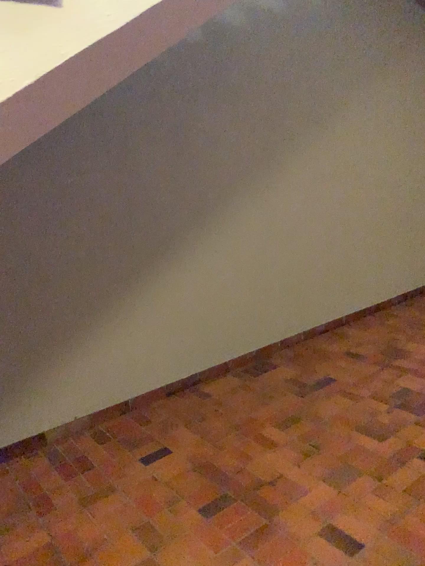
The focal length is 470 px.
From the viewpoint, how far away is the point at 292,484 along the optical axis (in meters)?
2.44

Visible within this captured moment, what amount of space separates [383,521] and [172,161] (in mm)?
2580

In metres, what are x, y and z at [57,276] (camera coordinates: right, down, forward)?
(-0.99, 0.00, 3.04)

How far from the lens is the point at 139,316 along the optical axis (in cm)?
345

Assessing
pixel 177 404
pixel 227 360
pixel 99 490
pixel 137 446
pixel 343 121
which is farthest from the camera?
pixel 343 121

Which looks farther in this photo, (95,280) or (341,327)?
(341,327)

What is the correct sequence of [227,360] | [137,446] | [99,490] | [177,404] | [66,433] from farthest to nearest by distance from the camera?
[227,360] → [177,404] → [66,433] → [137,446] → [99,490]

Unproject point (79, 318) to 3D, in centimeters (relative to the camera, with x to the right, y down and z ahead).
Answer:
(-88, 28, 317)

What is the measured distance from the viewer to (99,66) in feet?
4.71

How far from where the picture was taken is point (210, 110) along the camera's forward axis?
3598mm

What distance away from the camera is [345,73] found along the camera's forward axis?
14.6 ft

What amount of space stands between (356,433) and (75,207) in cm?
224

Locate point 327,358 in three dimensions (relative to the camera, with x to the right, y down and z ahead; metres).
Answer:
(0.97, 0.68, 3.96)

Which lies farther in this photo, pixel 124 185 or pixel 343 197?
pixel 343 197

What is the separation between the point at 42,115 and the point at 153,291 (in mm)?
2136

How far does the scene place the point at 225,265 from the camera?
152 inches

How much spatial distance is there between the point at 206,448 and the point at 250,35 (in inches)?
121

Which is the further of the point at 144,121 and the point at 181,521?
the point at 144,121

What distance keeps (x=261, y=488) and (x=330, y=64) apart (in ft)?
11.9

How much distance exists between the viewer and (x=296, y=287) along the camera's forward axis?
14.4 feet

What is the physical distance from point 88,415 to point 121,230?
51.8 inches

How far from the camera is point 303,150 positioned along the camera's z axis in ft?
13.9

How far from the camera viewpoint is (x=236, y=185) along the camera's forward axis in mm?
3836
